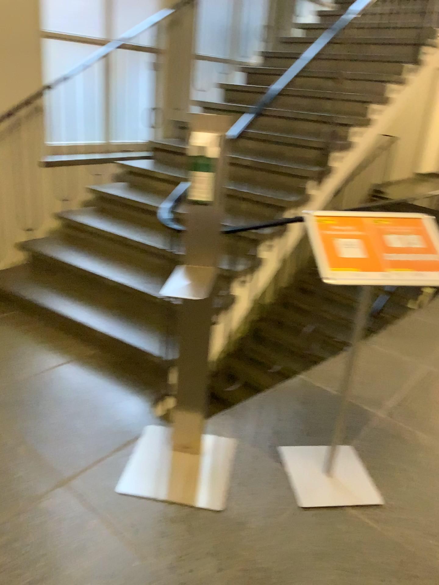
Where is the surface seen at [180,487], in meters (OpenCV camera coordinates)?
(-0.15, 0.78, 1.88)

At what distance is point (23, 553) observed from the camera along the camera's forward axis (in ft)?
5.06

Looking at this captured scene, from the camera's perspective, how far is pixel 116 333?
2.61 meters

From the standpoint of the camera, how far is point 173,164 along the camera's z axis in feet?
13.2

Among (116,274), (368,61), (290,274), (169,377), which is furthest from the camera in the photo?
(368,61)

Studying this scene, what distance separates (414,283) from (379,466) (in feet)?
3.08

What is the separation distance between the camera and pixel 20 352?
267 cm

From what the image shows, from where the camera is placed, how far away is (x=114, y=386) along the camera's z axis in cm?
245

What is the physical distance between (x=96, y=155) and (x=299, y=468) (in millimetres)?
2954

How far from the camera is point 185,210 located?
5.51ft

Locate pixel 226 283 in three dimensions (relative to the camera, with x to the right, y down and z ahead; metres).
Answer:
(0.04, -0.01, 2.33)

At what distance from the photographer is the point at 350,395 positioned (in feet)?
8.33

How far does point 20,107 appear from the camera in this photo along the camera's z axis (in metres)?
3.48

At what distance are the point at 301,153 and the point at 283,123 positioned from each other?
1.58 ft

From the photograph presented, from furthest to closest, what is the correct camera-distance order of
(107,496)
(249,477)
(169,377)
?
(169,377) > (249,477) > (107,496)

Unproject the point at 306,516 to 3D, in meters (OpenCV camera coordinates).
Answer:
(0.32, 0.85, 1.78)

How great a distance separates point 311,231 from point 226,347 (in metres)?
1.09

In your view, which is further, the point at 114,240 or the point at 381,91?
the point at 381,91

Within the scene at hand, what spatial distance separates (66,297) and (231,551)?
1.89 metres

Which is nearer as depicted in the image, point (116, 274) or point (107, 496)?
point (107, 496)

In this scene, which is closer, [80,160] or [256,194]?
[256,194]

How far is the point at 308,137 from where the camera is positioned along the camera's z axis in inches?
151

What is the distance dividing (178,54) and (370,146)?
2.04 m
